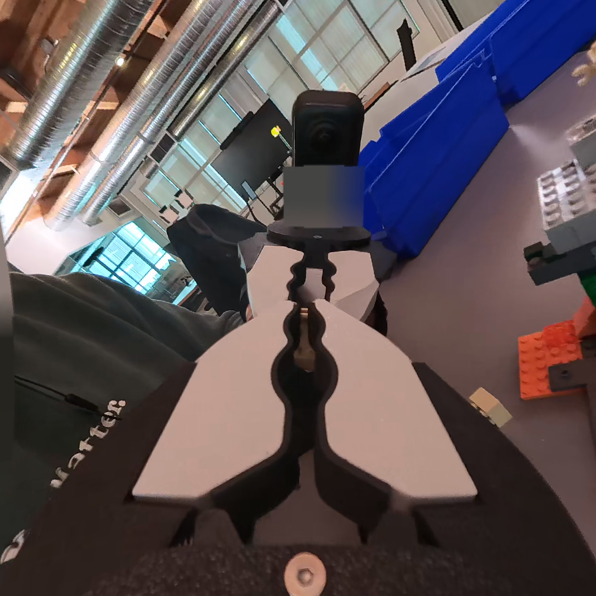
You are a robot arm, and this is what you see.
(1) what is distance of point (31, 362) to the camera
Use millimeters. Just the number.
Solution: 275
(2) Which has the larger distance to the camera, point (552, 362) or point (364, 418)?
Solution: point (552, 362)
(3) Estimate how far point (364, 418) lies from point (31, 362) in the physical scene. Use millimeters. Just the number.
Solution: 297
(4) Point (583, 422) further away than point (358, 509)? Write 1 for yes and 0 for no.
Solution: 1
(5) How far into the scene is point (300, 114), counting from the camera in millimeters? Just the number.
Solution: 226
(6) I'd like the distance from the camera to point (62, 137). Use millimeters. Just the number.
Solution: 3806
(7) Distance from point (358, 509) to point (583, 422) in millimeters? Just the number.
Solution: 162
